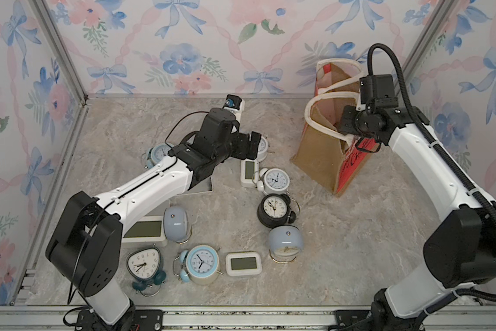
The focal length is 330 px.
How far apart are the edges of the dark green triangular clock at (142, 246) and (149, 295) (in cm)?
12.0
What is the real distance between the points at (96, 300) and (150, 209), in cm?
17.4
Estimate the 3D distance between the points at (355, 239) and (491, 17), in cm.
67.2
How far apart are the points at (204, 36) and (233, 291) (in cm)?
76.6
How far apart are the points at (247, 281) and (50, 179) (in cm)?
70.2
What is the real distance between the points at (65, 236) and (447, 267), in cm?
55.6
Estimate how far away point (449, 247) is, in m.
0.463
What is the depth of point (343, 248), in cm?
88.1
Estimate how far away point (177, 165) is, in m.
0.597
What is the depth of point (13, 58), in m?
0.875
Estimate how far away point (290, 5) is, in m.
0.991
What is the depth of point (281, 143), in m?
1.098
